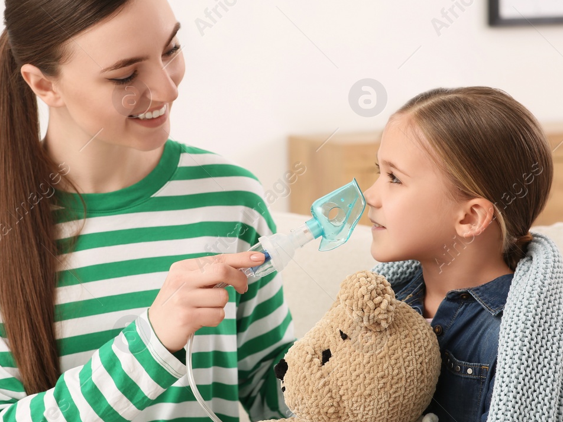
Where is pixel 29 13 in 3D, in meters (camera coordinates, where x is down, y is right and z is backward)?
(-0.28, -0.36, -1.11)

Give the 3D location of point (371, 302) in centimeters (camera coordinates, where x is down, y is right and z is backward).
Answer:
(10, 10, -85)

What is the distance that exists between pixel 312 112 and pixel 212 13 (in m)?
0.57

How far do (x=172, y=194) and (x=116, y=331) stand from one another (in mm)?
233

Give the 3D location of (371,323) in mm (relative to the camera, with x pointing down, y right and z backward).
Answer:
(122, 97, -857)

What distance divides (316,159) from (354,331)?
215 cm

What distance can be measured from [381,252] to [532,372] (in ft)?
0.75

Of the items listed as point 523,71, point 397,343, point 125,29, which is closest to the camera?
point 397,343

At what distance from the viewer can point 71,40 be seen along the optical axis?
3.56 ft

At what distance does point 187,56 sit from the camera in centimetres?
296

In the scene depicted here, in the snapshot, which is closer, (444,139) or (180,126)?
(444,139)

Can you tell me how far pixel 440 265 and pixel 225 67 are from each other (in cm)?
219

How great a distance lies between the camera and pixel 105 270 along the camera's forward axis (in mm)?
1189

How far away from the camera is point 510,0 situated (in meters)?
3.36

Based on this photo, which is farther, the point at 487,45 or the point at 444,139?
the point at 487,45

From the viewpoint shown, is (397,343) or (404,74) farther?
(404,74)

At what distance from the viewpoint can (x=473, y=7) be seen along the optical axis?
11.0ft

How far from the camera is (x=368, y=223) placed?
278cm

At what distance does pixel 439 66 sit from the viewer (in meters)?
3.33

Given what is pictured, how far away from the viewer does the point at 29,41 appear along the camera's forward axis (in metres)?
1.13

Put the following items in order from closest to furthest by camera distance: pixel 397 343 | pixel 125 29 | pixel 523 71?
pixel 397 343, pixel 125 29, pixel 523 71

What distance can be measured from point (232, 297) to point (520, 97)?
8.20ft

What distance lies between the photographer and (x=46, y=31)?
1.10 meters
